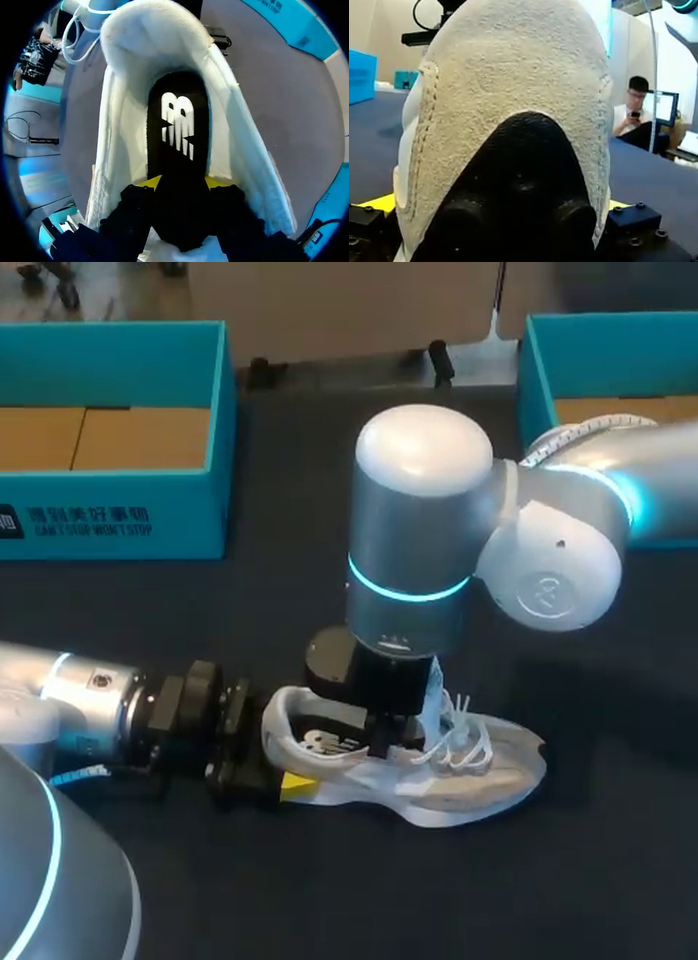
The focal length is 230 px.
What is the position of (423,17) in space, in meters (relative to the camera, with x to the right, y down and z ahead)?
(-1.091, -1.250, 2.117)

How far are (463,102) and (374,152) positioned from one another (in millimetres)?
213

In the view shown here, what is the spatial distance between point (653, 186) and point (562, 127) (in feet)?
0.765

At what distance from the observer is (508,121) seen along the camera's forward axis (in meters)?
0.063

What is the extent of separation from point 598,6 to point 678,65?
170.3 cm

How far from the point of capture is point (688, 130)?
7.063 feet

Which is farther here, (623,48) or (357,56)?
(623,48)

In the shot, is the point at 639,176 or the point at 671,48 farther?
the point at 671,48

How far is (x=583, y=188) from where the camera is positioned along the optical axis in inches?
2.67

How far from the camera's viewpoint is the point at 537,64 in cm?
6.8

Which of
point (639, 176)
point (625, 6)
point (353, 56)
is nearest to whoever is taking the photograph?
point (639, 176)

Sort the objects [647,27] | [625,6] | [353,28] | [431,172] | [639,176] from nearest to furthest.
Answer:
1. [431,172]
2. [639,176]
3. [353,28]
4. [647,27]
5. [625,6]

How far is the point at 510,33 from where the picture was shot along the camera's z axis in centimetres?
6.7

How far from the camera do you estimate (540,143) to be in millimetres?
63

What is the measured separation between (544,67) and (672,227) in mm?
175

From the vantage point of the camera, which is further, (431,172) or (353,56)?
(353,56)

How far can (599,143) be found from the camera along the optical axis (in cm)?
7.2

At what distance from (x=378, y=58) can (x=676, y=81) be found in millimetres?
3803

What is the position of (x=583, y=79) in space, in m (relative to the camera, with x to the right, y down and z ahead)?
(0.020, -0.016, 0.071)

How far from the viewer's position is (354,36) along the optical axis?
1933 millimetres

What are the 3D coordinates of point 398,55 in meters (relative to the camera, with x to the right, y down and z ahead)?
(-1.409, -0.839, 2.178)

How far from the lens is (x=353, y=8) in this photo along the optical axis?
178.0 centimetres

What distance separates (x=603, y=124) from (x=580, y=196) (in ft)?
0.080
